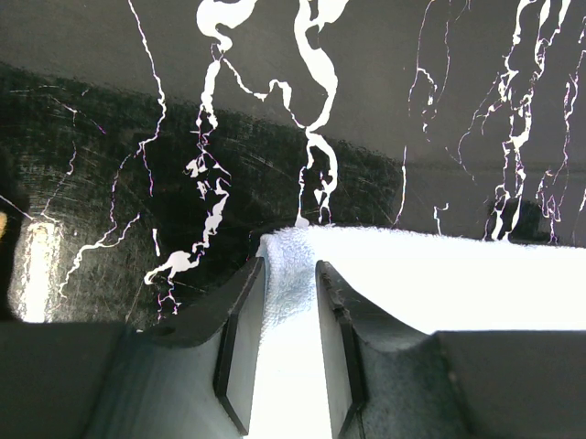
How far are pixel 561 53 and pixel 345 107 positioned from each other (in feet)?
0.507

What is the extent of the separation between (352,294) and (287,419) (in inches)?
3.90

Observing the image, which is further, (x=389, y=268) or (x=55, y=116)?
(x=389, y=268)

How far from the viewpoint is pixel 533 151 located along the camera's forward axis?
219 mm

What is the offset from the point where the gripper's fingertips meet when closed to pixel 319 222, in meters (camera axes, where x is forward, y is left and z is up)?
(0.021, -0.014, 0.019)

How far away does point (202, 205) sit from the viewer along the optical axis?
0.148m

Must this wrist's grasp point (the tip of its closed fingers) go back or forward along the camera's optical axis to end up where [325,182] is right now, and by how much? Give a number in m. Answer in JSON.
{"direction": "forward", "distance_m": 0.019}

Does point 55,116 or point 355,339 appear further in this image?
point 55,116

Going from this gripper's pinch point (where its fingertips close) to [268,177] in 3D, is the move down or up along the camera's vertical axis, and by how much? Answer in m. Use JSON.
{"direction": "up", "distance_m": 0.039}

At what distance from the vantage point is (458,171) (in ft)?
0.650

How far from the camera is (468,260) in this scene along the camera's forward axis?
0.196 metres

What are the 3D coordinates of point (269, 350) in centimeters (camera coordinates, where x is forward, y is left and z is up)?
(15.6, 1.1, -5.6)

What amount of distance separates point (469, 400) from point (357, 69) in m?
0.160

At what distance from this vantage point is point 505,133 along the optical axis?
0.679 ft

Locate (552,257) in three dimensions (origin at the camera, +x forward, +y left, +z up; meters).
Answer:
(0.225, -0.165, -0.022)

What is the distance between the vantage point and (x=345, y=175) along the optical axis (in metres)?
0.171

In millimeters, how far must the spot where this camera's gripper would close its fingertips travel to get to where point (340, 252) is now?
27

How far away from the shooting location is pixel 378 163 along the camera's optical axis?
17.7cm

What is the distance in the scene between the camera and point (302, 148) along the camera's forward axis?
16.0 centimetres

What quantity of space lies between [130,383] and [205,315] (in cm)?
4.7

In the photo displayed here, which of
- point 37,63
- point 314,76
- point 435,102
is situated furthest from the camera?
point 435,102

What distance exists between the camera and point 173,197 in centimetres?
14.3

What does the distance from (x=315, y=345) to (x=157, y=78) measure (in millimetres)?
130

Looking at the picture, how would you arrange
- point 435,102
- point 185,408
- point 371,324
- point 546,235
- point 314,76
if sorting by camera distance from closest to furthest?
point 185,408, point 371,324, point 314,76, point 435,102, point 546,235

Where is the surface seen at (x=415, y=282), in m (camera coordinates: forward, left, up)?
(0.183, -0.062, -0.031)

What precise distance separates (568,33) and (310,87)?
0.576 feet

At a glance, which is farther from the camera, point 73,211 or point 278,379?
point 278,379
